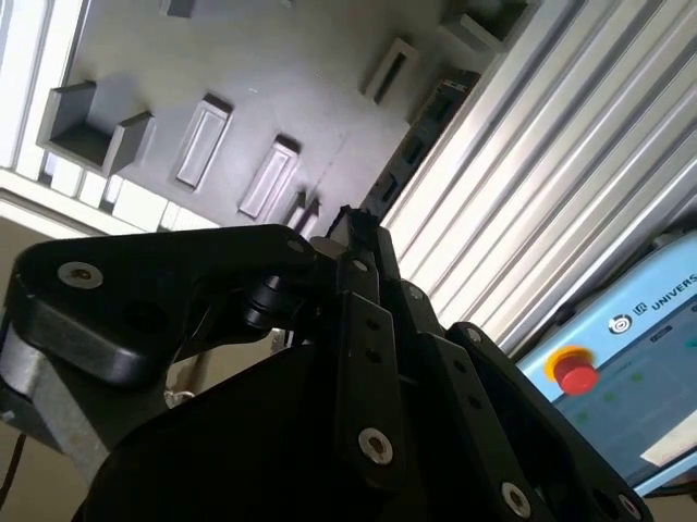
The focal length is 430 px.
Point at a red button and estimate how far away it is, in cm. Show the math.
Position in the image: (577, 375)
Endpoints: (560, 360), (589, 389)
Apparent span = sqrt((589 - 560)^2 + (389 - 360)^2) = 41 px
True span ≈ 3.0 cm
Depth = focal length * true span / apparent span = 430 * 3.0 / 41 = 31.5 cm
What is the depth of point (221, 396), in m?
0.07
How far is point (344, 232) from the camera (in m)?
0.15
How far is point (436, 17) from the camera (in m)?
0.24
